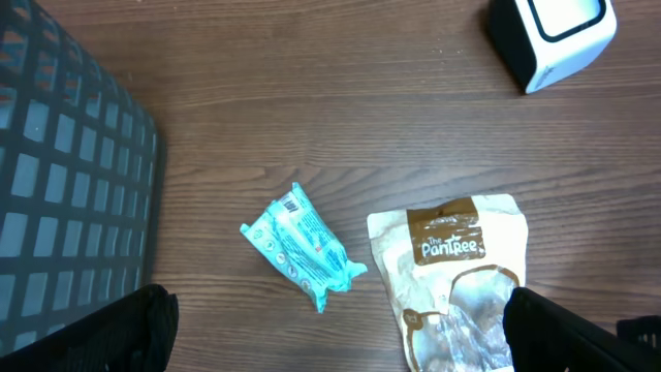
In the actual world, the surface at (495,131) is how far from the surface at (307,24)? Roughly is fine. about 27 cm
In the actual world, the surface at (68,128) is how far from the surface at (588,315)? Roughly is fine. about 49 cm
In the actual world, the surface at (120,309) is how far from the surface at (83,327)? Roughly is fine. about 1 cm
